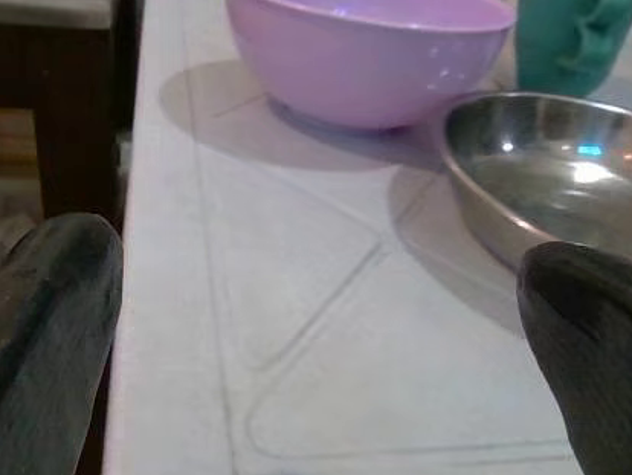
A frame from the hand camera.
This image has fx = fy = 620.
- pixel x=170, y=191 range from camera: 240mm
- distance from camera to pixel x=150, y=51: 374mm
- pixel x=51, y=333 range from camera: 69mm
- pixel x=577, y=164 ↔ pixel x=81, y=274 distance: 268mm
